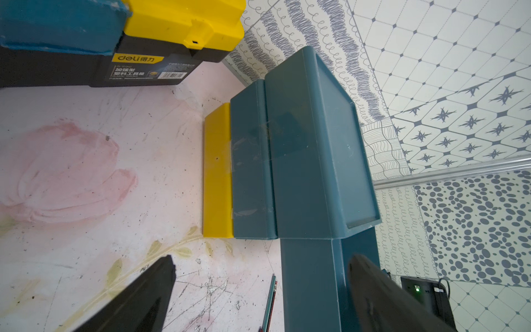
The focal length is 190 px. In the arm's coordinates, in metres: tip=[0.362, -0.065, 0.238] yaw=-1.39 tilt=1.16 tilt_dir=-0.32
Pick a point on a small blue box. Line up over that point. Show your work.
Small blue box: at (325, 198)
Going straight down, the gripper lands at: (129, 264)
Offset right in the picture: about 0.089 m
Offset up in the picture: about 0.051 m
Picture right, in the arm's axes = (cos(yaw), sin(yaw)) = (cos(-1.39), sin(-1.39)) = (0.180, -0.984)
Picture up, in the arm's axes = (-sin(yaw), cos(yaw)) = (0.984, 0.180)
Move = offset right * picture right + offset up * picture up = 0.089 * (0.180, -0.984) + 0.051 * (0.984, 0.180) = (0.066, -0.078) m
New position = tip + move = (0.362, -0.065) + (0.066, -0.078) = (0.428, -0.143) m
Distance to move = sqrt(0.066^2 + (-0.078)^2) = 0.102 m
Lined up before moving (within 0.02 m)? 0.102 >= 0.02, so no
